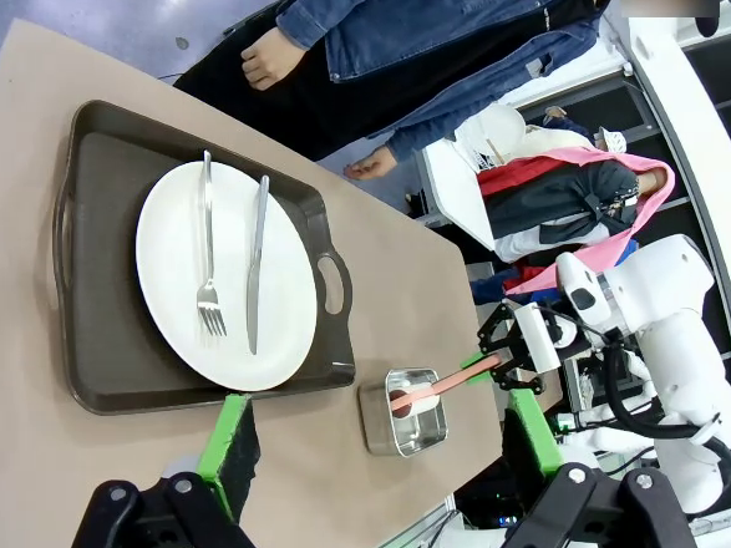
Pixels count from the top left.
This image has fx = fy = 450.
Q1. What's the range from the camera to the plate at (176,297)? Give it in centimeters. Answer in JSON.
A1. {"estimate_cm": 40.4}

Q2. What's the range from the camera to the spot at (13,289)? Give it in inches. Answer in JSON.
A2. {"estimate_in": 10.8}

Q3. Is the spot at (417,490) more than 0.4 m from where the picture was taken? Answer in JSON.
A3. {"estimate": true}

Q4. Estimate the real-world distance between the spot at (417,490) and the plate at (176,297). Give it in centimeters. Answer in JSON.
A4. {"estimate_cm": 51.3}

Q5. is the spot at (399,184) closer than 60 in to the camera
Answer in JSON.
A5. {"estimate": false}

